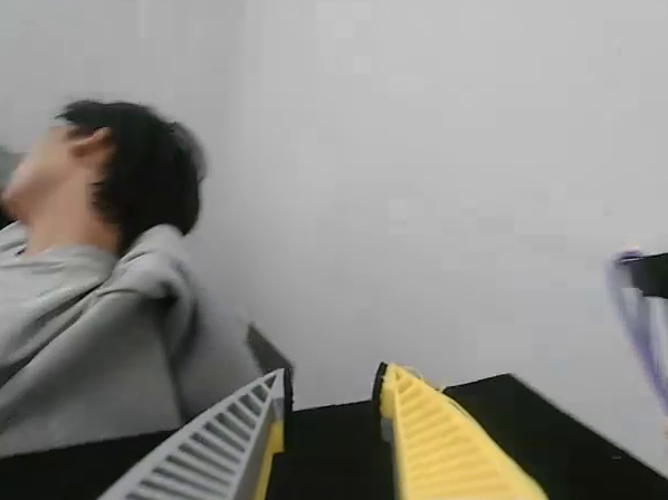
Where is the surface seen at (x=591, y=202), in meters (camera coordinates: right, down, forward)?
(0.318, -0.059, 0.637)

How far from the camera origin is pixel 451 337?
831mm

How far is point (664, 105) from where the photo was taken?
1.840 feet

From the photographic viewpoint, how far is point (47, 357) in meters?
0.47

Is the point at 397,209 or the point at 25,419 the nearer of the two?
the point at 25,419

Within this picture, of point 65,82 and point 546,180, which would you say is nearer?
point 546,180

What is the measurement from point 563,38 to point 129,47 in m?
1.53

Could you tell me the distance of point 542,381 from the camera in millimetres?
705

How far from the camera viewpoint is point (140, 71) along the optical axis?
175.2 centimetres

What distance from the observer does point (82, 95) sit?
1749 millimetres

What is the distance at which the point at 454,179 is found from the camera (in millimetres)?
806

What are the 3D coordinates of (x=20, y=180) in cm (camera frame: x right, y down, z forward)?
(-43.3, -9.7, 69.6)

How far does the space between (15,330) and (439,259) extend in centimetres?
60.5

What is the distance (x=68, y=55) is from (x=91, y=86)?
11.7cm

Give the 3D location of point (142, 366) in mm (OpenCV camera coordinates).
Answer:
(-202, 123, 533)

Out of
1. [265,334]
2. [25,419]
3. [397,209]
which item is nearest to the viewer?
[25,419]

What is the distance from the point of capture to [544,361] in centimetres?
70.2

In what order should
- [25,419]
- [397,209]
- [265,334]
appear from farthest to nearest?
[265,334] > [397,209] > [25,419]

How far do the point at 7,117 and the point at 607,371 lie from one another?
1.90 m

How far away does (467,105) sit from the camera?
77.4 centimetres

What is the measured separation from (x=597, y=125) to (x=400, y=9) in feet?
1.41

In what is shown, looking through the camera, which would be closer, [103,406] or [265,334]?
[103,406]

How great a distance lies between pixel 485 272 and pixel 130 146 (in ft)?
1.79
